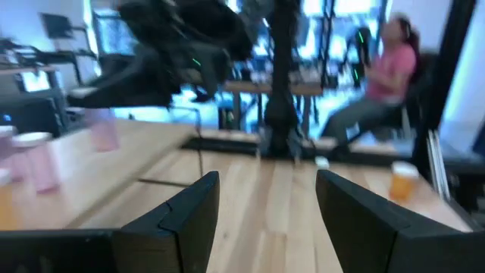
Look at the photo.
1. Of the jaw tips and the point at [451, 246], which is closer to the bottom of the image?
the point at [451, 246]
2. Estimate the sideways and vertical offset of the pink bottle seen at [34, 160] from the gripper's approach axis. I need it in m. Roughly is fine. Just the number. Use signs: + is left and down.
[0.23, 0.05]
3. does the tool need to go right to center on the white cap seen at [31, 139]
no
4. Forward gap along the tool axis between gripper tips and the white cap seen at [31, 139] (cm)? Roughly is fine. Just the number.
13
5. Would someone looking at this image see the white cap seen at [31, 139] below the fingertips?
no
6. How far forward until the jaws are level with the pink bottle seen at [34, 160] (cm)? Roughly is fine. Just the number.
13
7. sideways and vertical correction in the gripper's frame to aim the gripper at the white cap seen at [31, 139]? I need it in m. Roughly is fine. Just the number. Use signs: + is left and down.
[0.23, 0.03]
